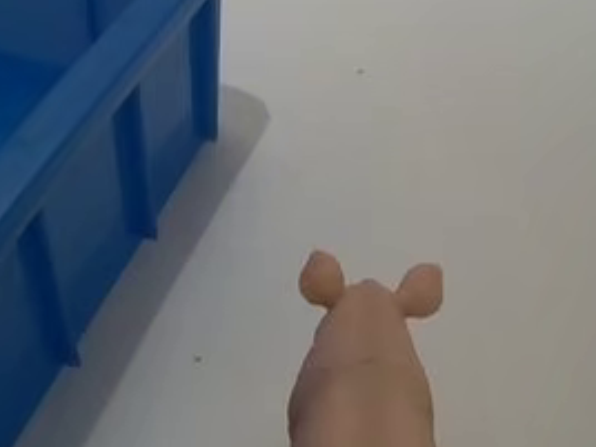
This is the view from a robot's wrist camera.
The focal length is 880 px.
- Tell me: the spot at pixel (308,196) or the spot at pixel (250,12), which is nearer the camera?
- the spot at pixel (308,196)
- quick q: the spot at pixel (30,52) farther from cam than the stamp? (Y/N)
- I'd need a view that shows the stamp, and this one doesn't.
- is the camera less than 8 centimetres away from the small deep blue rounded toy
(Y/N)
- The camera can't see the small deep blue rounded toy from here.
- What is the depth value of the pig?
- 15.4 centimetres
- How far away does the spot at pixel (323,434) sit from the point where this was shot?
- 15.8 centimetres
